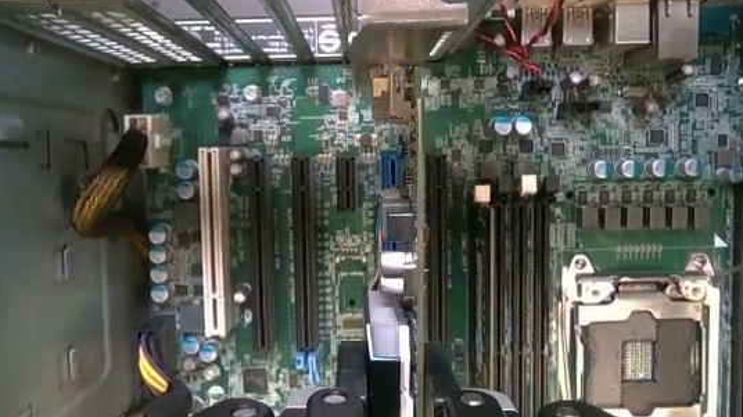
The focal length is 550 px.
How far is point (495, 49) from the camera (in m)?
0.247
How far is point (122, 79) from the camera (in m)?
0.247
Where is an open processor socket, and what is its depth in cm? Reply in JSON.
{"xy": [636, 345], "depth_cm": 25.5}
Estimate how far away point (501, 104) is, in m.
0.251
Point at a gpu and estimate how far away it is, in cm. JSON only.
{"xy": [387, 326], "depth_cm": 15.7}
